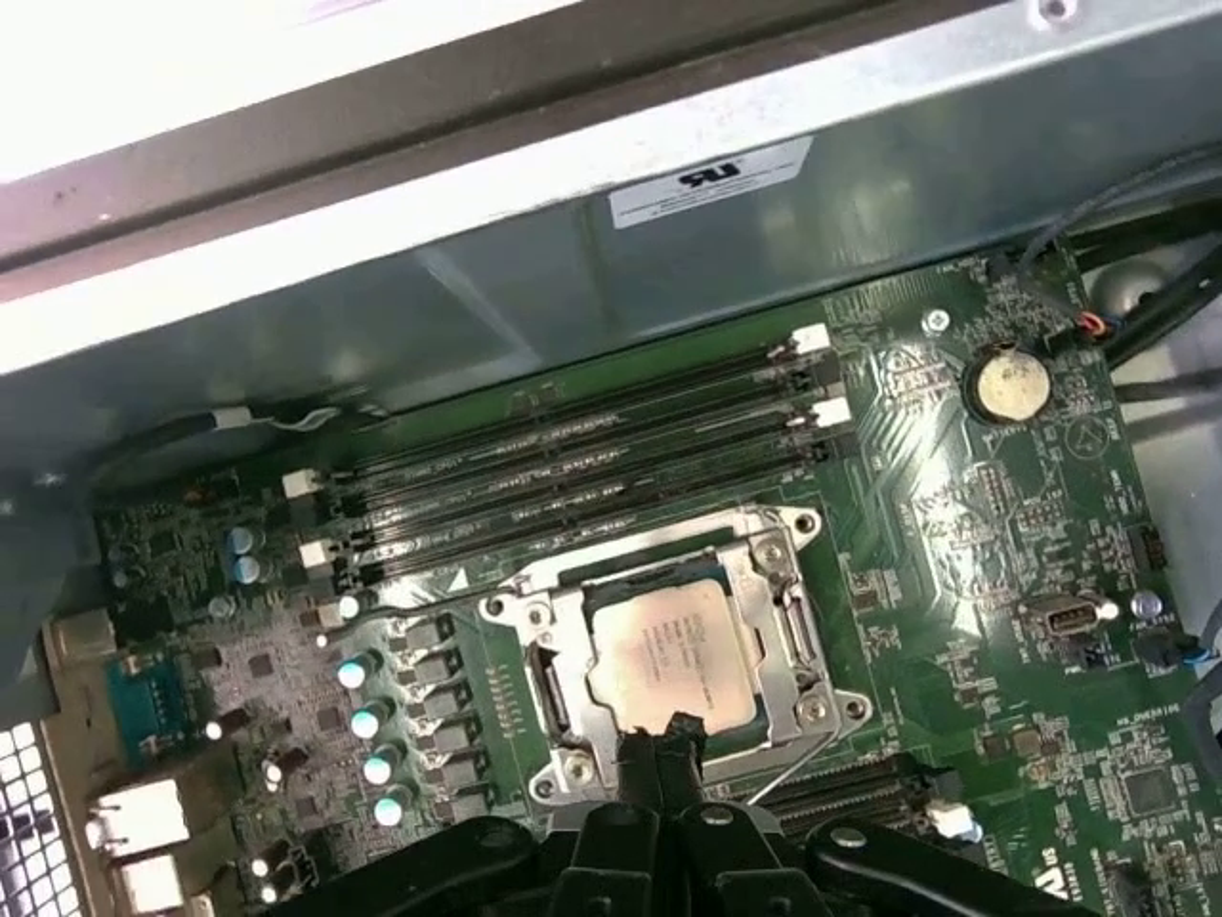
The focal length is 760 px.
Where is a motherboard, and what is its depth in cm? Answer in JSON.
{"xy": [837, 526], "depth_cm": 22.2}
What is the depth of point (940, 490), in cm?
22.1
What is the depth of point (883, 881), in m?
0.102
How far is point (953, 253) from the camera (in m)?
0.214
